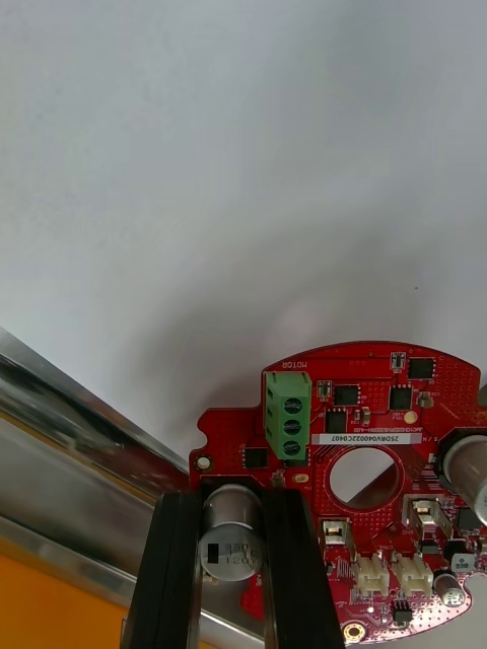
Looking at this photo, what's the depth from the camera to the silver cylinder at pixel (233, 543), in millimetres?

98 millimetres

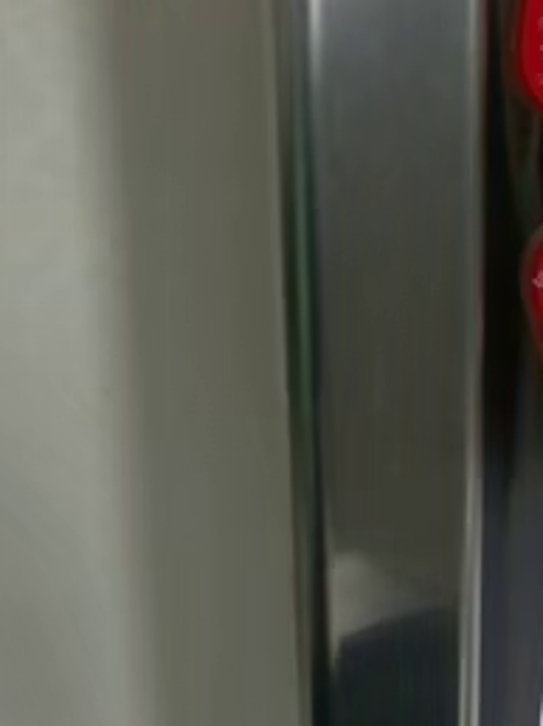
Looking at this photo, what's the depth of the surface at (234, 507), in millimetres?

103 millimetres

